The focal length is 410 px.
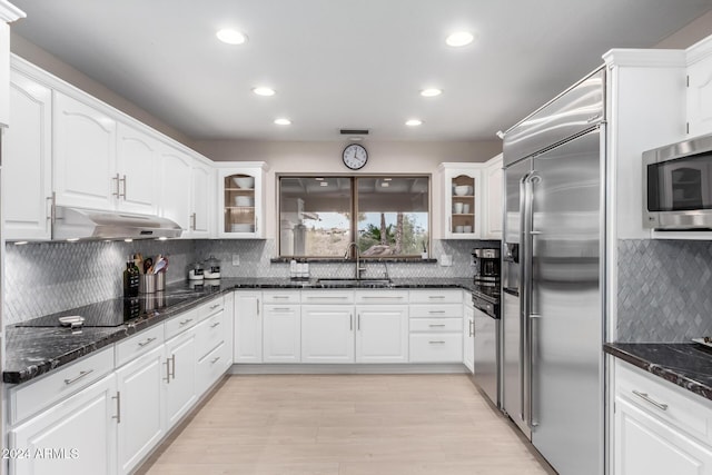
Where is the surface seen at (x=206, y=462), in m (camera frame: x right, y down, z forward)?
(-0.91, 1.37, 2.51)

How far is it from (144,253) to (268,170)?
167 cm

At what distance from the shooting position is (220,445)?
8.88ft

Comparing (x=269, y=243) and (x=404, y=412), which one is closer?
(x=404, y=412)

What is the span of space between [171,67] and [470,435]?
10.4 ft

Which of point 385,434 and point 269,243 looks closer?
point 385,434

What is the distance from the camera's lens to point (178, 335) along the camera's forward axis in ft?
9.20

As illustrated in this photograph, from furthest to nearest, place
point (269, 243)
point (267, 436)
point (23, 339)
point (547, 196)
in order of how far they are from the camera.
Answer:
point (269, 243), point (267, 436), point (547, 196), point (23, 339)

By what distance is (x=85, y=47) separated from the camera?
240 cm

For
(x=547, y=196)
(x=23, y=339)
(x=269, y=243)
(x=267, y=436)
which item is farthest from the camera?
(x=269, y=243)

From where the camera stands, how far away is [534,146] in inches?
97.3

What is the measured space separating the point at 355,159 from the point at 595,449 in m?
3.58

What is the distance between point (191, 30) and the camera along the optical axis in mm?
2205

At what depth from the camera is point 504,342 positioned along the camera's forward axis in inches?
117

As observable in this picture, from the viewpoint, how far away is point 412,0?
194cm

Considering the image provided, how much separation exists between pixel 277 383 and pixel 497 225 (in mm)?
2600

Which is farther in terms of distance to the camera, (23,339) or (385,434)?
(385,434)

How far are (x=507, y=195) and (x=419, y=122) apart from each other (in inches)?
57.4

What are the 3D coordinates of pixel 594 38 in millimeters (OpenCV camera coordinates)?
(1328, -1108, 2299)

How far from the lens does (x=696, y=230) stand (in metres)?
1.59

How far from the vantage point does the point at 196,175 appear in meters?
3.93

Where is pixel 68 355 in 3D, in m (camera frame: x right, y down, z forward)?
(-1.16, 0.48, 1.67)

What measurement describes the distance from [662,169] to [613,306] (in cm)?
61
